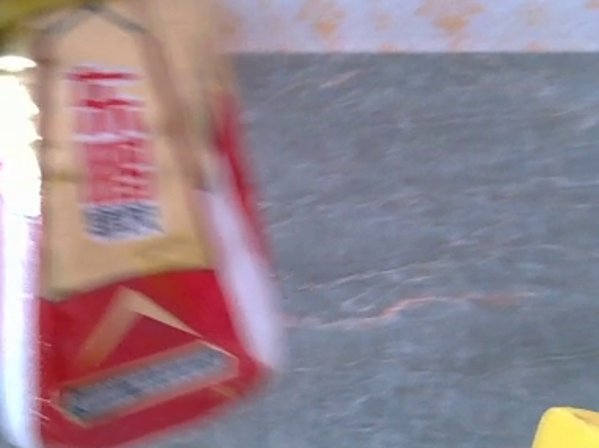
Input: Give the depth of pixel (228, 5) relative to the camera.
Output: roughly 0.708 m
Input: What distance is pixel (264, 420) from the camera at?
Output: roughly 0.378 m
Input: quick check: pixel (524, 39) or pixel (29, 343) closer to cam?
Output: pixel (29, 343)
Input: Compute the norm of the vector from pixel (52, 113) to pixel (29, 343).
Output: roughly 0.048 m
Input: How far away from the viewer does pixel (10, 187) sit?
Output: roughly 0.119 m
